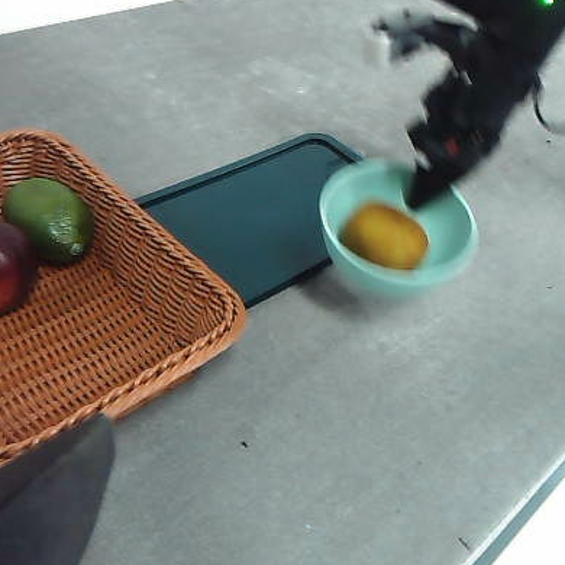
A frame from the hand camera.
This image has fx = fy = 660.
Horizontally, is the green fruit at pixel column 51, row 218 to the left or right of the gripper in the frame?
left

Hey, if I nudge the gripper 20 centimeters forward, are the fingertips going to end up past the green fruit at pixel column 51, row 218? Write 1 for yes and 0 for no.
0

